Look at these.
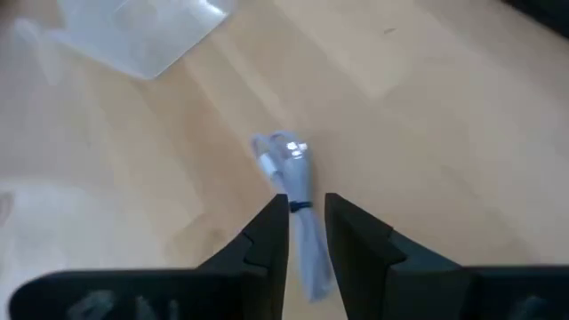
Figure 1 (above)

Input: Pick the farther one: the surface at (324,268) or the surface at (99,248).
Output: the surface at (99,248)
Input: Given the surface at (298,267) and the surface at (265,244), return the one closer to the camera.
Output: the surface at (265,244)
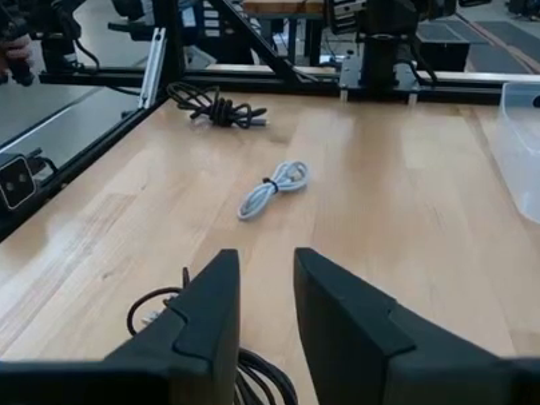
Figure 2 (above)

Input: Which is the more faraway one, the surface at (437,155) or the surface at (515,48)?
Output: the surface at (515,48)
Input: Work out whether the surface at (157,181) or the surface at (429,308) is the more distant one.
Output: the surface at (157,181)
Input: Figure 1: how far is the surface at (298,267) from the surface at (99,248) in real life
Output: 6.8in
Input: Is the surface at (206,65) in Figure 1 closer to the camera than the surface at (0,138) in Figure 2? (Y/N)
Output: Y
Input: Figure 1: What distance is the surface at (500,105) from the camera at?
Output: 6.3in
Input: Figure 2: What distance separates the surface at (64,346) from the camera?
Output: 11.1in
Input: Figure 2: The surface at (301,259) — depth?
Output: 4.2in
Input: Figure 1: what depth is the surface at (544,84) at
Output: 6.1in
